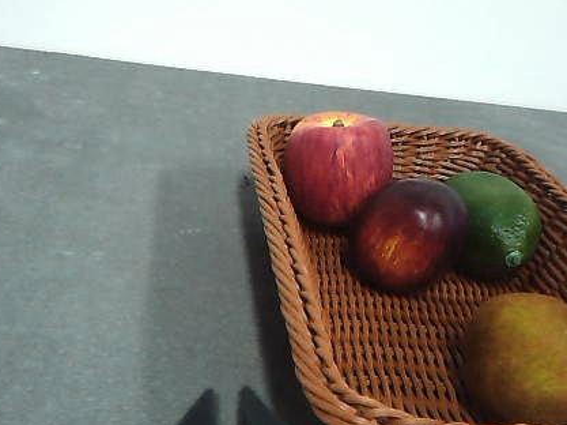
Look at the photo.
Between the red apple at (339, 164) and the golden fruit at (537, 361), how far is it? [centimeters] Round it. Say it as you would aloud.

sixteen centimetres

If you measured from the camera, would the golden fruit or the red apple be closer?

the golden fruit

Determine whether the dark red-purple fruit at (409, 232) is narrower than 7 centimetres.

yes

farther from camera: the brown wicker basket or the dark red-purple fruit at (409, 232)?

the dark red-purple fruit

